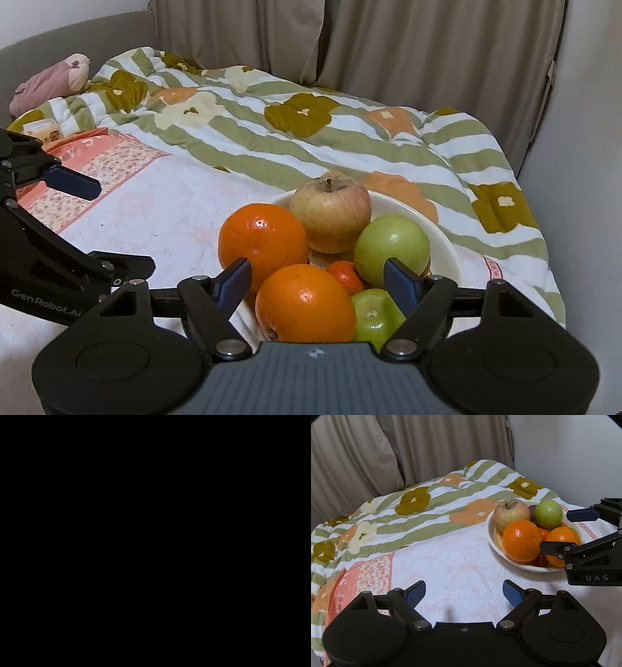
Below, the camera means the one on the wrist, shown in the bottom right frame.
Say the depth of the spot at (446, 524). Report lengths in cm. Answer: 64
Which is further into the scene, the green apple located at (549, 514) or the white bowl located at (490, 531)? Answer: white bowl
Estimate the camera's range to the reddish apple located at (511, 513). Report lengths in cm. Answer: 24
